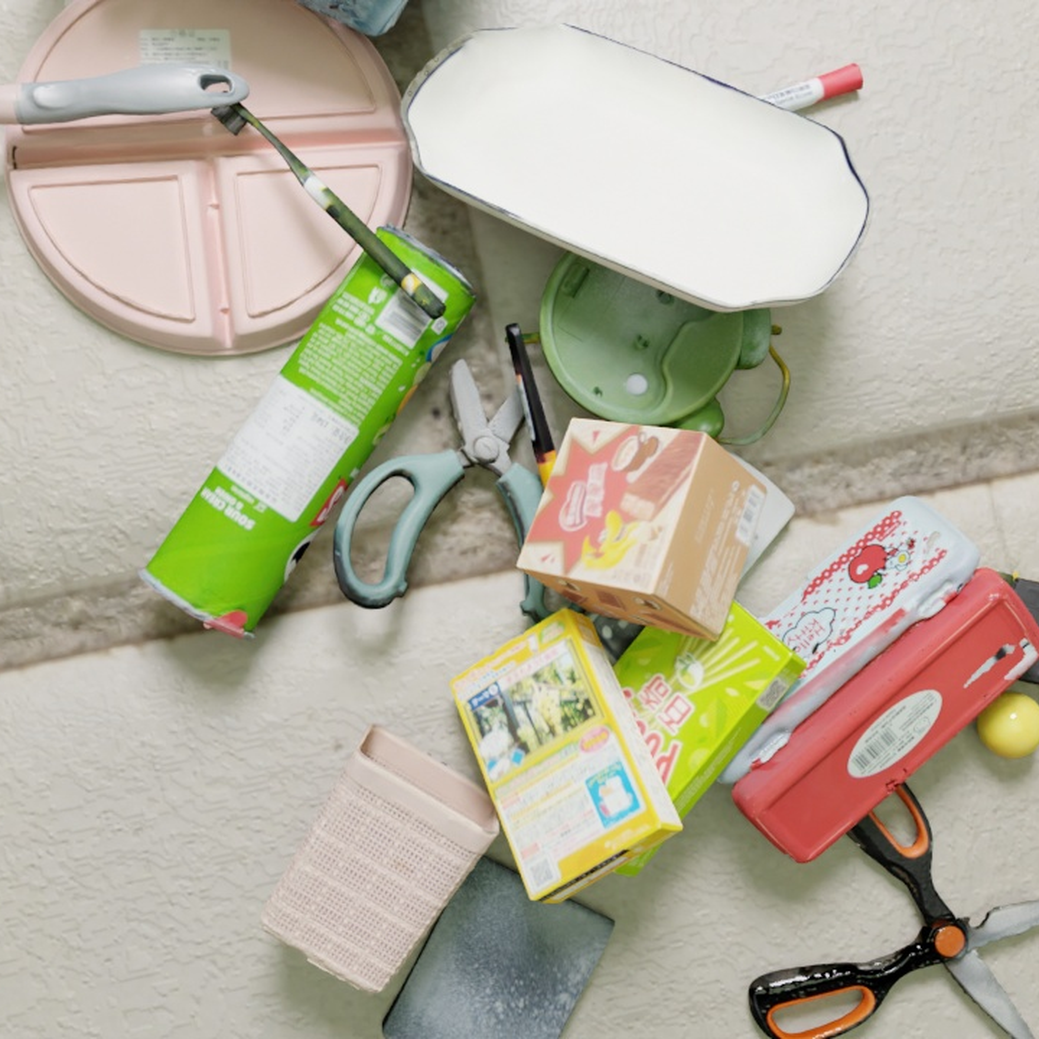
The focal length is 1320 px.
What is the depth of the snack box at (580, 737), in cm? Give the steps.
Opposite edges: (508, 640), (610, 871)
Physical size ≈ 14.0 cm
Apparent size = sqrt((610 - 508)^2 + (871 - 640)^2) = 253 px
Depth = focal length * physical size / apparent size = 1320 * 14.0 / 253 = 73.0 cm
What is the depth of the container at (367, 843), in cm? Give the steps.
Opposite edges: (443, 763), (319, 968)
Physical size ≈ 13.4 cm
Apparent size = sqrt((443 - 319)^2 + (968 - 763)^2) = 240 px
Depth = focal length * physical size / apparent size = 1320 * 13.4 / 240 = 73.7 cm
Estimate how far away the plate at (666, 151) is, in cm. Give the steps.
Opposite edges: (419, 74), (853, 255)
Physical size ≈ 26.1 cm
Apparent size = sqrt((853 - 419)^2 + (255 - 74)^2) = 470 px
Depth = focal length * physical size / apparent size = 1320 * 26.1 / 470 = 73.3 cm
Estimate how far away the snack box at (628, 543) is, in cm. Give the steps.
Opposite edges: (544, 486), (748, 559)
Physical size ≈ 12.0 cm
Apparent size = sqrt((748 - 544)^2 + (559 - 486)^2) = 217 px
Depth = focal length * physical size / apparent size = 1320 * 12.0 / 217 = 73.0 cm
